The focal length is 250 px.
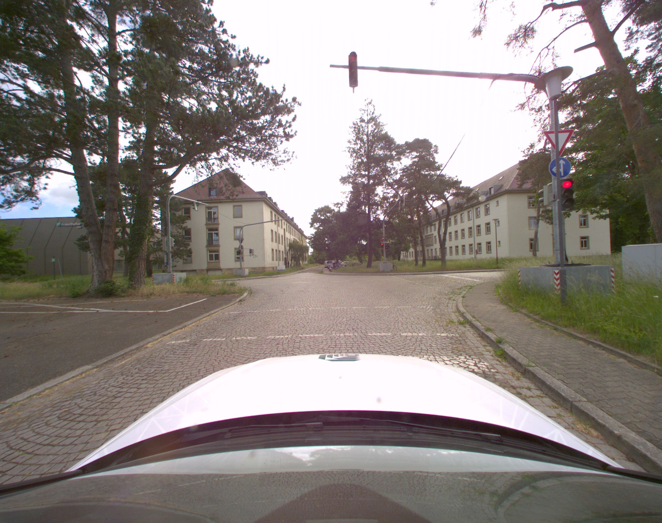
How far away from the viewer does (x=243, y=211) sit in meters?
40.1

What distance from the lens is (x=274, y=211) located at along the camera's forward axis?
156 feet

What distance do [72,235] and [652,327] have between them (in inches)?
2350

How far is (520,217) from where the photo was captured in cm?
4051

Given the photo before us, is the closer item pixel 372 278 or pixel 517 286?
pixel 517 286

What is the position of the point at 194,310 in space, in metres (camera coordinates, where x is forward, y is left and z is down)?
(8.79, 4.99, 1.77)

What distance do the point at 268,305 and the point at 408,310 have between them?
5082mm

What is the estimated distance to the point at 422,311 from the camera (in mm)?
7396

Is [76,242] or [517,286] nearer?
[517,286]

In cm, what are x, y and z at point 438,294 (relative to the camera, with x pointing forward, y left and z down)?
(1078, -448, 148)

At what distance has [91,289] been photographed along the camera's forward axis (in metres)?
13.5

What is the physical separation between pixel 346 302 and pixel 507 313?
4.91 meters

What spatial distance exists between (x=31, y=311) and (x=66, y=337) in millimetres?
5798

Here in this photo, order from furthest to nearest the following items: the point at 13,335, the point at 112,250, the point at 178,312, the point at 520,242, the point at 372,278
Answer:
1. the point at 520,242
2. the point at 372,278
3. the point at 112,250
4. the point at 178,312
5. the point at 13,335

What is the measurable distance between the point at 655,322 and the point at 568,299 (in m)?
1.72

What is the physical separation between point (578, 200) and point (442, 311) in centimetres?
1612

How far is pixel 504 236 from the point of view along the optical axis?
137 feet

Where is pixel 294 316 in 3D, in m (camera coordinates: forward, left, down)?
(7.22, 1.20, 1.62)

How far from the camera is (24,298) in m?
12.1

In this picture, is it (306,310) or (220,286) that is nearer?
(306,310)

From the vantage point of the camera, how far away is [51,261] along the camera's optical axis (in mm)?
39873

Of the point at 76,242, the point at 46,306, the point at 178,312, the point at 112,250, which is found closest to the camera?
the point at 178,312

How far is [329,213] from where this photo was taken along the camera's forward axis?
169ft
